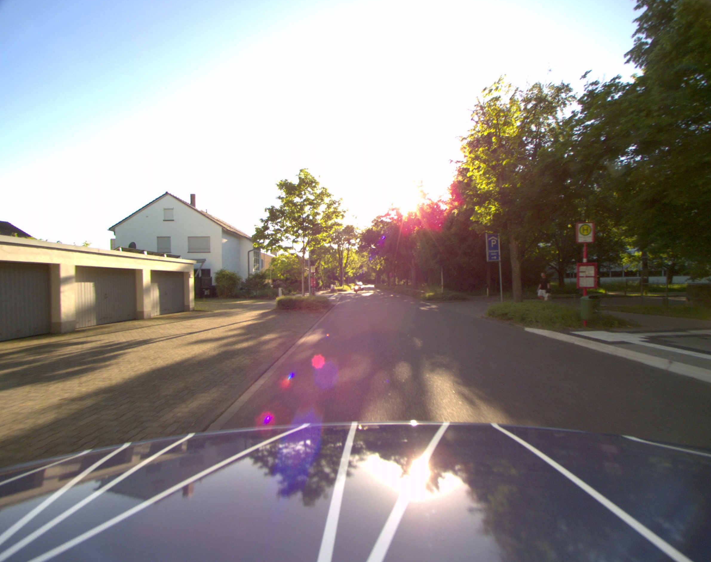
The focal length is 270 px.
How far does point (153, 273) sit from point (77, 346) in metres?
4.80

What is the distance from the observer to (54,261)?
7.33m

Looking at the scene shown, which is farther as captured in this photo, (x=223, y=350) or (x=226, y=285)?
(x=226, y=285)

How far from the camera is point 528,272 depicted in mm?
33883

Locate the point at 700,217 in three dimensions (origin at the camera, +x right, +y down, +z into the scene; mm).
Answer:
(11382, -2076, 9021)

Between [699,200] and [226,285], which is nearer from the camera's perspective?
[699,200]

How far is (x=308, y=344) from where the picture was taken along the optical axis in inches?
298

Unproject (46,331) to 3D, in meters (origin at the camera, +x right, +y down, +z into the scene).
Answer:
(-8.38, 1.38, 7.34)

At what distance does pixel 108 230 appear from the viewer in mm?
24018

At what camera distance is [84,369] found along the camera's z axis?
518 cm

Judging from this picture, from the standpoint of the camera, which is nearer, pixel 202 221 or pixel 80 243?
pixel 202 221

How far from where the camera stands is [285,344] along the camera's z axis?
750 centimetres

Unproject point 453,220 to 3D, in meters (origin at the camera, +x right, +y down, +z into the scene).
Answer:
(9.21, -5.69, 25.67)

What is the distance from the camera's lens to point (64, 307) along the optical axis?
7.55 m

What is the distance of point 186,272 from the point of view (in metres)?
12.9

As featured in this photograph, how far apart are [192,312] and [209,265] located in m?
12.5

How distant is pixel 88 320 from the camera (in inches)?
335

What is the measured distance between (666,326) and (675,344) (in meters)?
2.85

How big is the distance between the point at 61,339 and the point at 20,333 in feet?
2.50

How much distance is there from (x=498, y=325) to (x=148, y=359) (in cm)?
1093

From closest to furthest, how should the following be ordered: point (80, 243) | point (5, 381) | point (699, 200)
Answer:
point (5, 381) < point (699, 200) < point (80, 243)

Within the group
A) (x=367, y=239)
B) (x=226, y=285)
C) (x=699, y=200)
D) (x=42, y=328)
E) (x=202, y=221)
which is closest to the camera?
(x=42, y=328)

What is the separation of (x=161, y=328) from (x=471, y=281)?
28.7 metres
